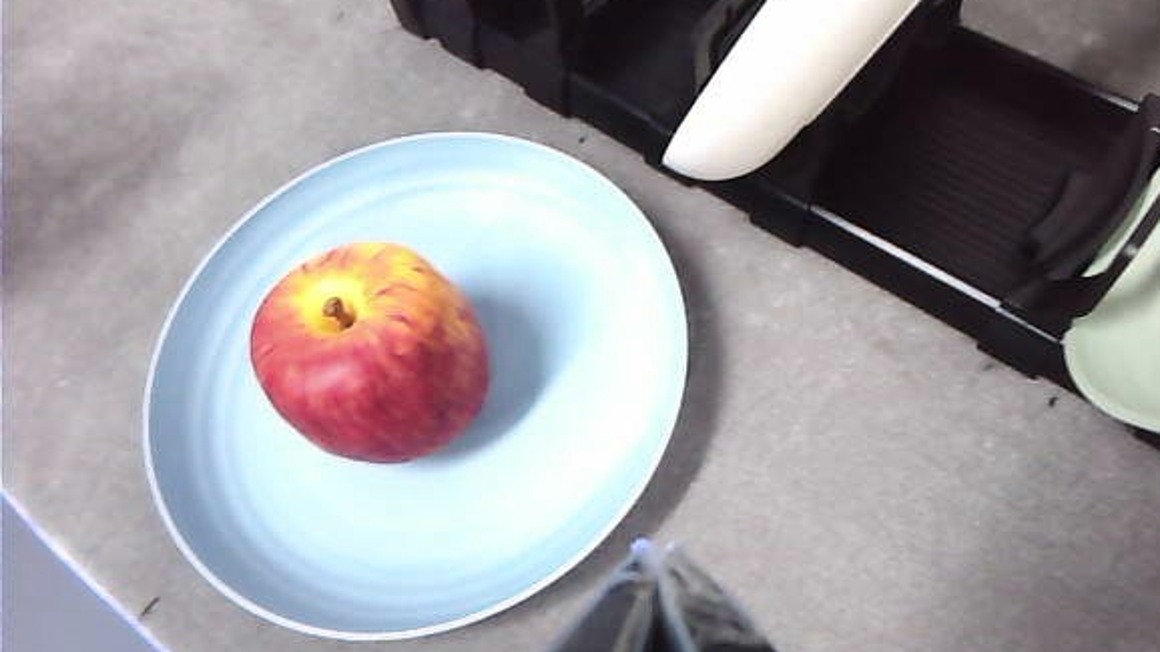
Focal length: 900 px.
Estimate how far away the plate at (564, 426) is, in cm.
31.2
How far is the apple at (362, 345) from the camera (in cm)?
29.1
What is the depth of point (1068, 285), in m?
0.299
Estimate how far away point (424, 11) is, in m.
0.405
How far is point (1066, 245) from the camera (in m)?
0.328
